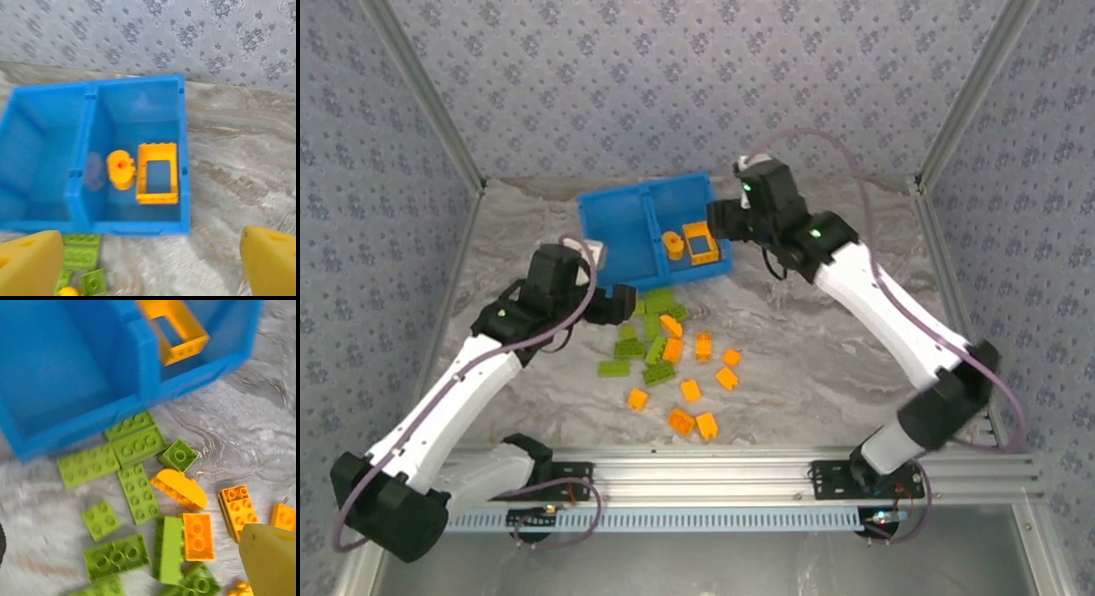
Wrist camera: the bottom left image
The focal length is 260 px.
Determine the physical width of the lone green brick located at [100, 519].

I'd estimate 3.1 cm.

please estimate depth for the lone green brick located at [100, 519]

27.0 cm, roughly.

